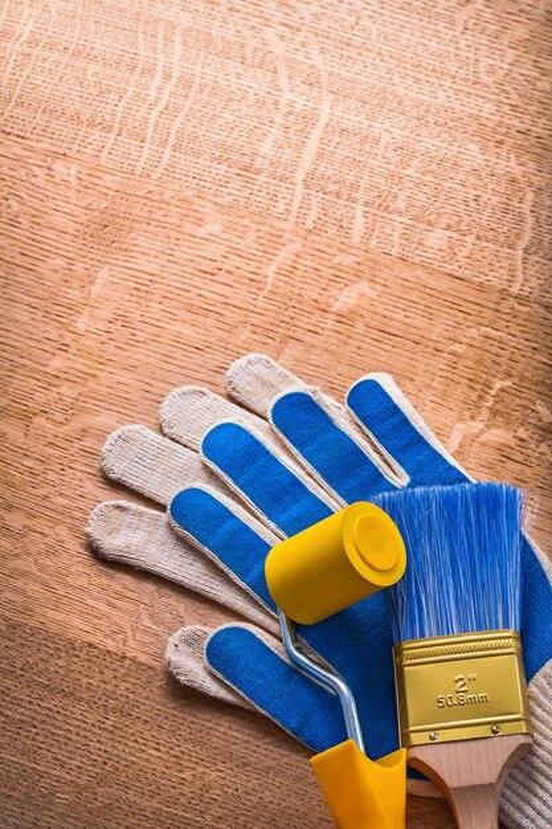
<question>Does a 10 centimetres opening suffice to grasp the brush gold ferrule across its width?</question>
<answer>yes</answer>
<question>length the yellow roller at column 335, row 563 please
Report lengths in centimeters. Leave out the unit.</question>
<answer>5.6</answer>
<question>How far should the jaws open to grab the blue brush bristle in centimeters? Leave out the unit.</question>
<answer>6.1</answer>
